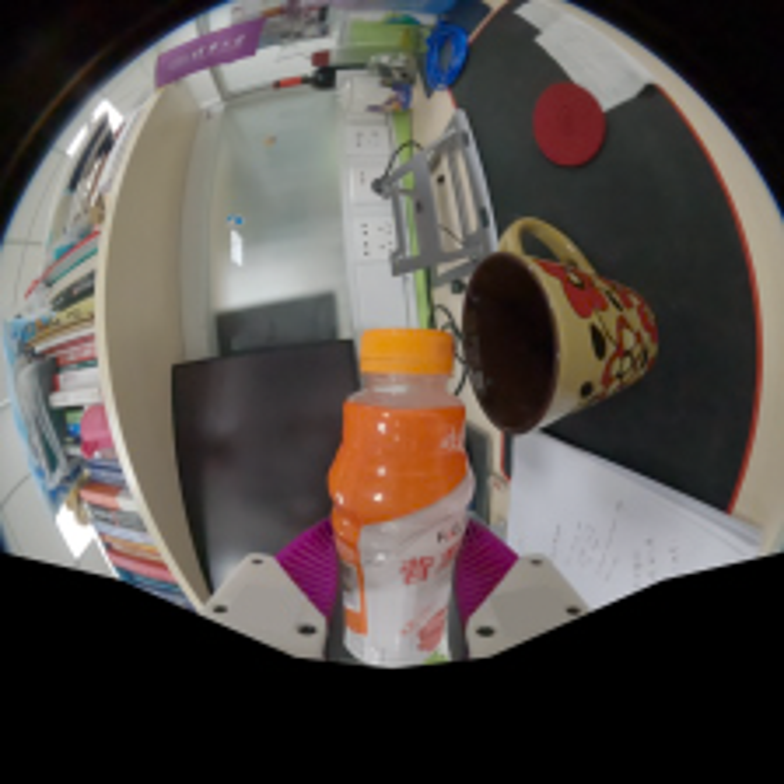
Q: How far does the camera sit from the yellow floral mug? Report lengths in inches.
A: approximately 6.9 in
